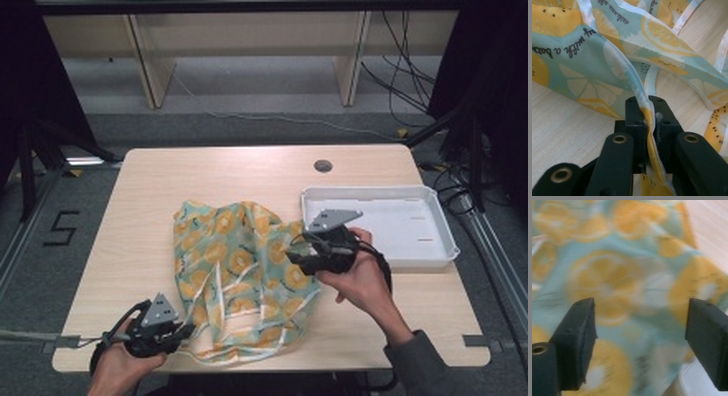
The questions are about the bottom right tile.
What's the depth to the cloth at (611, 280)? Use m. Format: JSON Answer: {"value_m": 0.196}
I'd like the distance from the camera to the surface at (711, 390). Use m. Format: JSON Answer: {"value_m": 0.199}
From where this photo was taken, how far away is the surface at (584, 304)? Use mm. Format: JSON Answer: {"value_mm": 95}
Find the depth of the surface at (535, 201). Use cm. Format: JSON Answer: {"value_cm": 25.3}
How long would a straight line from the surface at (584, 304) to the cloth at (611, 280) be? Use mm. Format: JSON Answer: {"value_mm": 103}
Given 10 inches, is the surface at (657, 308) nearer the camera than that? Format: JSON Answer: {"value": true}
